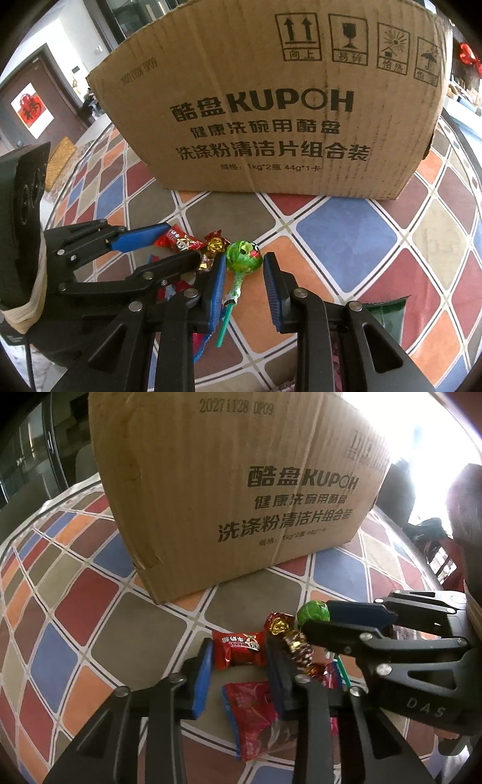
| the surface at [205, 84] depth estimate (metres) | 0.079 |
| camera range to the green packet @ [385, 314] (metres) | 0.078 |
| depth to the surface at [128, 241] (metres) | 0.131 |
| the green lollipop @ [242, 256] range from camera (metres) | 0.113 |
| sensor-to-surface at [109, 268] distance (metres) | 0.167 |
